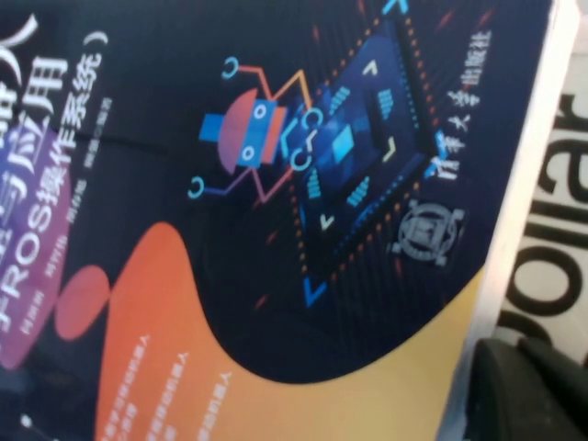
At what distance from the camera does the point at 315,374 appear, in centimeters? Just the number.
13.9

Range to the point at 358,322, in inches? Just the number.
5.3

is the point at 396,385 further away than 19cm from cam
no

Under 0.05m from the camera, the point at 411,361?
no

